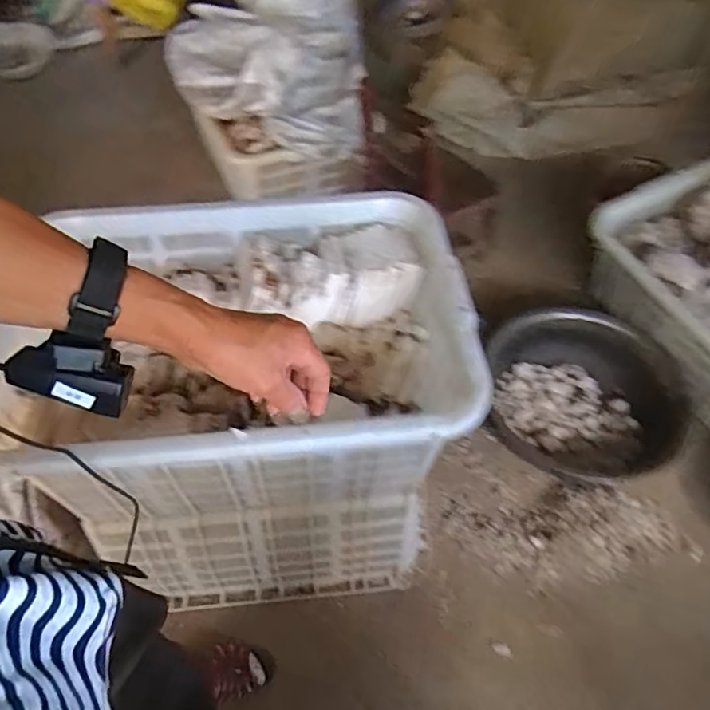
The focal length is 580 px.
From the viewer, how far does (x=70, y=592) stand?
36.4 cm

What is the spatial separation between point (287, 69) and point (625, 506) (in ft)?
3.994

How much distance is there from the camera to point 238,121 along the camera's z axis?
4.806ft

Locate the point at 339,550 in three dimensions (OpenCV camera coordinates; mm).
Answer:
(-28, 339, 997)

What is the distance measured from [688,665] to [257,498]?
84.1 cm

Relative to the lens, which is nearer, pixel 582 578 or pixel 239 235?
pixel 239 235

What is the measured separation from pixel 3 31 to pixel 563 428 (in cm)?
245.7

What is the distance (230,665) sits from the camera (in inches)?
38.16

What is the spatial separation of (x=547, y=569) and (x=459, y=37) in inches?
78.65

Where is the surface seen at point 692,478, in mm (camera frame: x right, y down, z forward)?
(716, 263, 1243)

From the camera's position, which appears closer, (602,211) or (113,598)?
(113,598)

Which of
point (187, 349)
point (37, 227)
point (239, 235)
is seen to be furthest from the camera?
point (239, 235)

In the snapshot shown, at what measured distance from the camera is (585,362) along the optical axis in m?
1.388

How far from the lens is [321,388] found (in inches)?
18.20

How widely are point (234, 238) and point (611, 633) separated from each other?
0.978 meters

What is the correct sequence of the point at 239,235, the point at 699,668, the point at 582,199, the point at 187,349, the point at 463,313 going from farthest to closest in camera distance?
1. the point at 582,199
2. the point at 699,668
3. the point at 239,235
4. the point at 463,313
5. the point at 187,349

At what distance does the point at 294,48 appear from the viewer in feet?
4.411

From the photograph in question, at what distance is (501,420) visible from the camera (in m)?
1.316

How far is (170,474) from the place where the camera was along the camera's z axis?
0.734 meters

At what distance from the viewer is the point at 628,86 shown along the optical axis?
2.130 m

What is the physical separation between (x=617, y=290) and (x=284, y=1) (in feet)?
4.290

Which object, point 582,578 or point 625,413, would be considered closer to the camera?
point 582,578

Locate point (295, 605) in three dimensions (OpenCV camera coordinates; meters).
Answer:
(-0.112, 0.469, 1.074)
